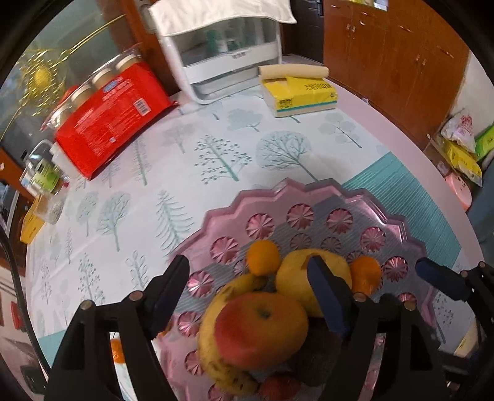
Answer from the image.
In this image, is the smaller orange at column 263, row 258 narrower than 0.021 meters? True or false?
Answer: false
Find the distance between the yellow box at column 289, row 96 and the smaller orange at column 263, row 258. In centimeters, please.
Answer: About 27.9 centimeters.
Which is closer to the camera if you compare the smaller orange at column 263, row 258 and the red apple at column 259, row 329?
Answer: The red apple is the nearer one.
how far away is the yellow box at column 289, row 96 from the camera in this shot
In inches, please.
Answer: I'd say 11.4 inches.
